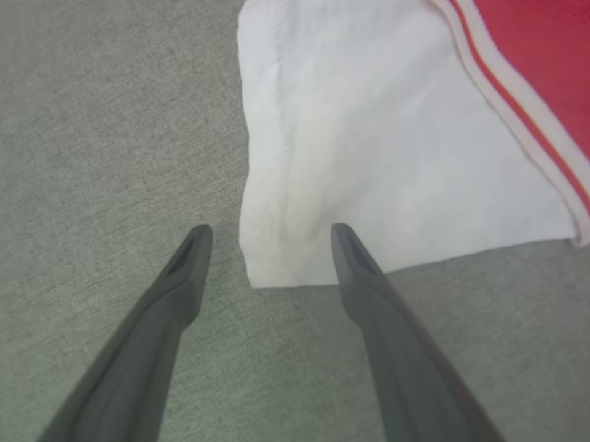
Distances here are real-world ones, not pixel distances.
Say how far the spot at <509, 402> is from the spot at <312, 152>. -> ~12.3 centimetres
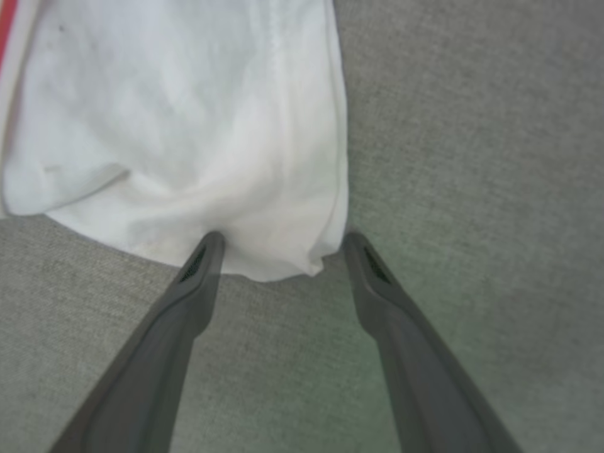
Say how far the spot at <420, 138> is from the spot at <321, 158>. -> ~3.3 centimetres
